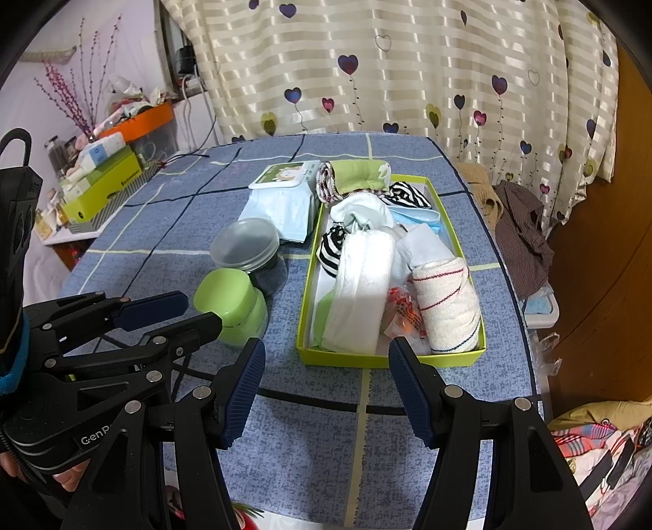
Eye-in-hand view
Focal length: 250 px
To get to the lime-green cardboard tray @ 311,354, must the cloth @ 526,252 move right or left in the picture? left
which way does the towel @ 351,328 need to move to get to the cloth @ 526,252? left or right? right
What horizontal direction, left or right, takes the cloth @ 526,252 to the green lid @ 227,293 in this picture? left
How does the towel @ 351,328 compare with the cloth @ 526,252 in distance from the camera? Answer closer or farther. closer
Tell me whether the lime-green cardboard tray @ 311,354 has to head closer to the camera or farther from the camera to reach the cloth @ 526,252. farther
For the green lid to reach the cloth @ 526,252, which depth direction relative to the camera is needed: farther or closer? farther
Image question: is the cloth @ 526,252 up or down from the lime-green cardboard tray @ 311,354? up
